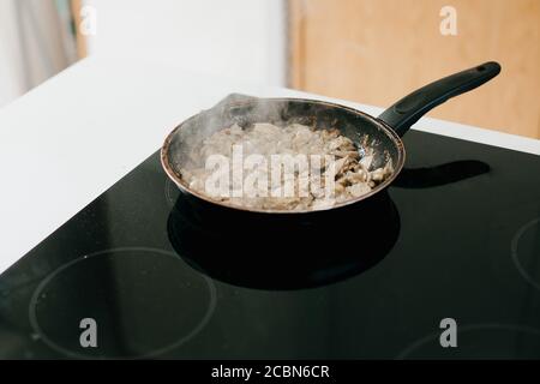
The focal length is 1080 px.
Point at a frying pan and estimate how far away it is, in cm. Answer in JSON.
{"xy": [315, 119], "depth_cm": 119.1}
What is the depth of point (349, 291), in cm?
97.0
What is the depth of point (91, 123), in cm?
127.9
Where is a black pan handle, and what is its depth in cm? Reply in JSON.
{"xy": [436, 96], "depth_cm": 115.0}
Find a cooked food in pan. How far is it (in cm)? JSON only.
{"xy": [281, 168], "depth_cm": 110.5}
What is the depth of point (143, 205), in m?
1.093
